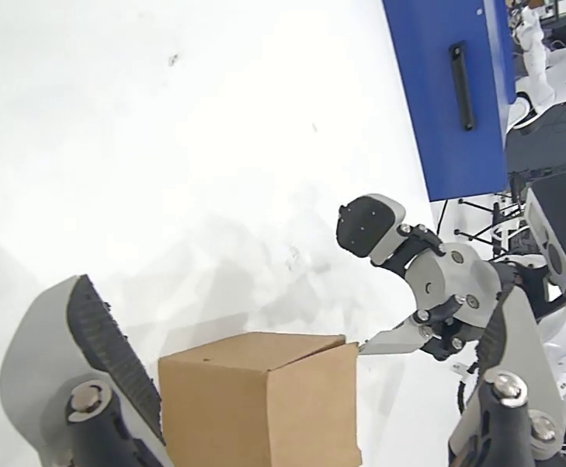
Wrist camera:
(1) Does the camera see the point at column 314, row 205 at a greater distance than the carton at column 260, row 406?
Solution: Yes.
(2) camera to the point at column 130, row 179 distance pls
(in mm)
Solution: 215 mm.
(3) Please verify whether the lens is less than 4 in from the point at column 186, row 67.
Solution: No.
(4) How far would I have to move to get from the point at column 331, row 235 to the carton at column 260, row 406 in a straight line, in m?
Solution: 0.236 m.
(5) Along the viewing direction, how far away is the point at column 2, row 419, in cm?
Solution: 15.1 cm.
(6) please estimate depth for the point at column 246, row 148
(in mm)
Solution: 293 mm.
